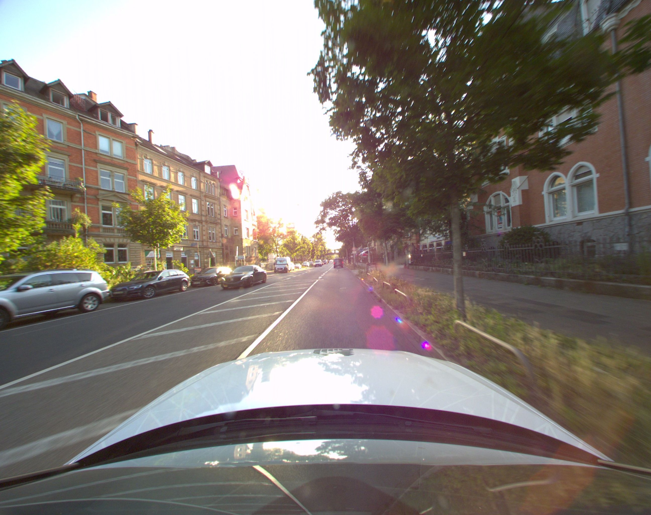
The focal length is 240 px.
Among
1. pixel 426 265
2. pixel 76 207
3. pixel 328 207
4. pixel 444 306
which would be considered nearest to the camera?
pixel 444 306

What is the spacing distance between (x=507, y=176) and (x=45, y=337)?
10.9m

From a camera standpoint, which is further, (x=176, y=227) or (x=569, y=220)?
(x=176, y=227)

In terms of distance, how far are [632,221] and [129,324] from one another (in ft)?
61.3

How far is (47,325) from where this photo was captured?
24.2ft

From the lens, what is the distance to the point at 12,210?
8.80 meters

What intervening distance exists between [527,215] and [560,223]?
223cm

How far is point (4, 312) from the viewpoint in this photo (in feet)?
23.1

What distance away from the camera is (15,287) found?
7.39 metres

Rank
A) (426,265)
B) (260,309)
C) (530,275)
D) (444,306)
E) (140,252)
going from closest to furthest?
(444,306), (260,309), (530,275), (426,265), (140,252)

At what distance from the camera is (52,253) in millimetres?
13580

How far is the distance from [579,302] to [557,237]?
434 inches

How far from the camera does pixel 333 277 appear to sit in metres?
20.5

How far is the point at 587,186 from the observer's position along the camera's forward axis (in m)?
12.5

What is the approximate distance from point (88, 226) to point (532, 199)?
3719 centimetres

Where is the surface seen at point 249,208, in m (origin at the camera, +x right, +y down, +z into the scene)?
(-16.41, -9.61, 49.63)

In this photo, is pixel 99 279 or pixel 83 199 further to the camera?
pixel 83 199

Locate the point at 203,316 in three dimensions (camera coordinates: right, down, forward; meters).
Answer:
(-3.73, 1.74, 7.15)

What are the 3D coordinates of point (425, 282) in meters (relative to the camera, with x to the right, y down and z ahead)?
(4.73, 1.27, 12.07)

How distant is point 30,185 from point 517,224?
2517cm

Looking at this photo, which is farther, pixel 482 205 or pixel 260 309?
pixel 482 205

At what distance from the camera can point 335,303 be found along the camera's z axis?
844cm

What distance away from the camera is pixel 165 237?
1666cm
